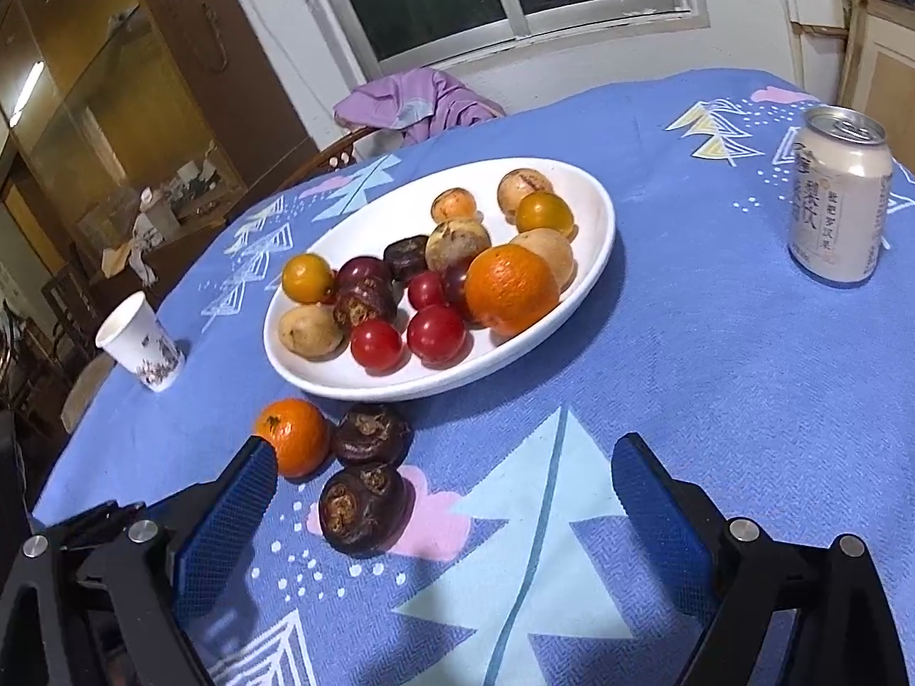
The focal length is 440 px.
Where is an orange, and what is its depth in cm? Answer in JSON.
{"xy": [512, 287], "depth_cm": 20.0}
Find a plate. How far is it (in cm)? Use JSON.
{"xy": [402, 213], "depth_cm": 38.9}
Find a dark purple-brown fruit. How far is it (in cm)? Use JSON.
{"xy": [362, 505], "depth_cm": 18.2}
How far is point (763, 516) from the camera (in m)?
0.127
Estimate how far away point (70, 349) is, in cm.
152.2
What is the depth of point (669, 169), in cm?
31.9
